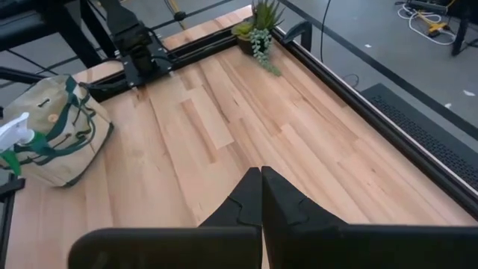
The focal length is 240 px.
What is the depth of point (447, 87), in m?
1.564
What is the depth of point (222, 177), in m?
0.464
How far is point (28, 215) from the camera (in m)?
0.481
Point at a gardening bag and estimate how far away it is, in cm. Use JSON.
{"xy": [69, 116], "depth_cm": 44.8}
